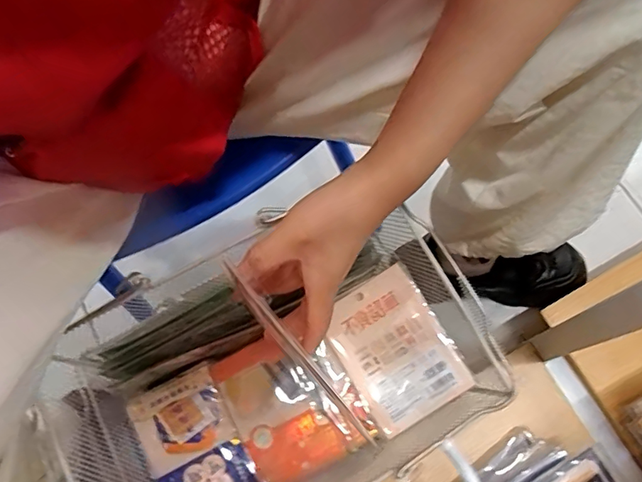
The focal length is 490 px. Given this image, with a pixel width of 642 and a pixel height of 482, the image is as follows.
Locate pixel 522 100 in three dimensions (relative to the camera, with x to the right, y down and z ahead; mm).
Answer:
(136, -95, 328)

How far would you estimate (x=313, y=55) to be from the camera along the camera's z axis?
0.386 m

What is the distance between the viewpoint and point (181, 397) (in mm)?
495

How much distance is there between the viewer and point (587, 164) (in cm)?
38.9

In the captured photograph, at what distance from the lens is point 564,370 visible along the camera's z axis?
0.533 meters

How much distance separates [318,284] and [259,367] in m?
0.210

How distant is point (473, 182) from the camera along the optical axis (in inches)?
17.52

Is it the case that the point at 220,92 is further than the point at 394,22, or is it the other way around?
the point at 220,92

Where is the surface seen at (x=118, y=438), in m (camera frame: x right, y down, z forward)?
(-0.215, 0.210, 0.529)

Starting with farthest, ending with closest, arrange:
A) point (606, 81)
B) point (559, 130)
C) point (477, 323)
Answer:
point (477, 323)
point (559, 130)
point (606, 81)

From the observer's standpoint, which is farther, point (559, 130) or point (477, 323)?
point (477, 323)

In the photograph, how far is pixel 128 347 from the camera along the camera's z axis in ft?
1.621

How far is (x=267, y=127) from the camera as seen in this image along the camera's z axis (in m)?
0.433

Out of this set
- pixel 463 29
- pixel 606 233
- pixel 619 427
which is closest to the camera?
pixel 463 29

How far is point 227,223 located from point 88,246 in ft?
1.102

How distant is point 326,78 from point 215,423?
13.44 inches

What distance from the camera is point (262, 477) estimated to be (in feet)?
1.527

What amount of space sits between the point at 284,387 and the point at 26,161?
28.5 centimetres

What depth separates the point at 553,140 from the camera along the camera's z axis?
0.377 metres

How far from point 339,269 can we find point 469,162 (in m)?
0.204

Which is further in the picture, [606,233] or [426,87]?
[606,233]

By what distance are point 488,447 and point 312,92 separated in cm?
40.7

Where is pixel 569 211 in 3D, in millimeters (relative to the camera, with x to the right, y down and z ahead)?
(237, -28, 453)
